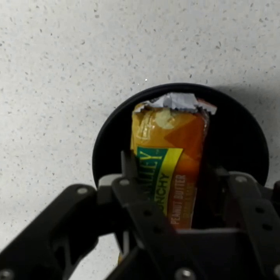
Looking at the packet at x=168, y=128 and point x=91, y=180, the camera sits closer to the packet at x=168, y=128.
The distance between the lens and point x=155, y=77 is 9.5 inches.
In this image, the depth of the bowl at x=242, y=136 is roughly 7.9 inches.
Looking through the camera, point x=16, y=35 is about 9.1 inches away.
Along the camera's viewing axis, point x=80, y=39 is 9.1 inches out.
Point x=13, y=96 appears at a camera distance of 9.9 inches.
Out of point x=222, y=57 and point x=100, y=199, the one further from the camera is point x=222, y=57.
